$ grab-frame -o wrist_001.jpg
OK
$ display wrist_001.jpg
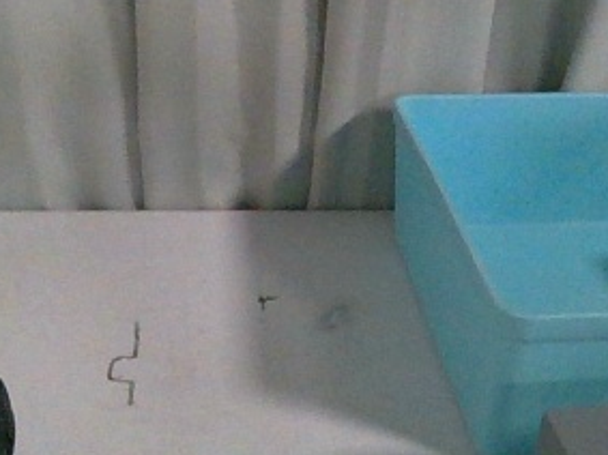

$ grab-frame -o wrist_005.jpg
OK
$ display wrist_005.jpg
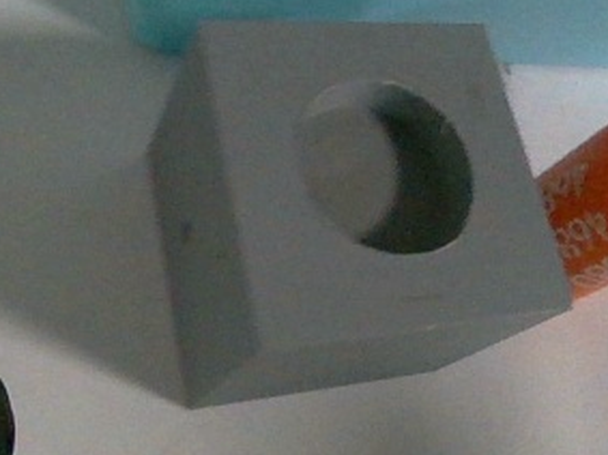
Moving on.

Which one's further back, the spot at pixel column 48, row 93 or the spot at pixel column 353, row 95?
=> The spot at pixel column 48, row 93
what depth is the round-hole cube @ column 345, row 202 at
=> 22.7 cm
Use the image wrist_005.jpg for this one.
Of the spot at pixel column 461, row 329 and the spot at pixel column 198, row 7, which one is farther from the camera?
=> The spot at pixel column 198, row 7
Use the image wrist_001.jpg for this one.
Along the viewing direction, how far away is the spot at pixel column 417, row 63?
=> 55.5 cm
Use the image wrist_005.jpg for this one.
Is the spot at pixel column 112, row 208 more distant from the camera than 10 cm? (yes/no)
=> Yes
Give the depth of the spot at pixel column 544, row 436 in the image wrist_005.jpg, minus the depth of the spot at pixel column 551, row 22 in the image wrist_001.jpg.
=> -27.0 cm
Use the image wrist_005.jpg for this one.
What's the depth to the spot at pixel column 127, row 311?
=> 26.6 cm
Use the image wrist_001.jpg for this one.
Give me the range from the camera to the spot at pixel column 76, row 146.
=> 57.9 cm
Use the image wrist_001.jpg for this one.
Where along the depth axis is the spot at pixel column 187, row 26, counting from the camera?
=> 52.4 cm
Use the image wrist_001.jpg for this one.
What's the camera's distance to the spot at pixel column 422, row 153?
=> 49.2 cm
